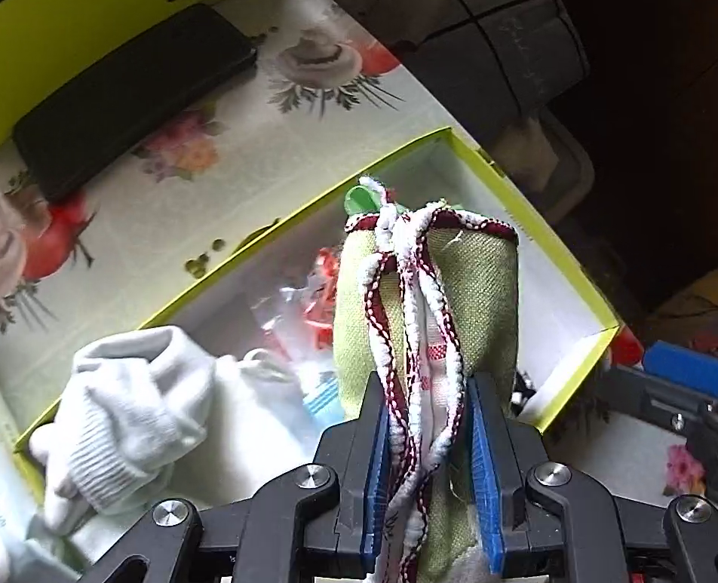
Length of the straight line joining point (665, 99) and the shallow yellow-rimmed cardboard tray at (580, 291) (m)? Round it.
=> 0.72 m
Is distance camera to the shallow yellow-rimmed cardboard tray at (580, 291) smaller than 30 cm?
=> yes
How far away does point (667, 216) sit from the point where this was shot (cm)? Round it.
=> 83 cm
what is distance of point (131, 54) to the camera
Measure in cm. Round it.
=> 25 cm
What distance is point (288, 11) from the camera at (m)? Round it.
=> 0.30 m
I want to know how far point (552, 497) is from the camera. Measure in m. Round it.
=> 0.07 m
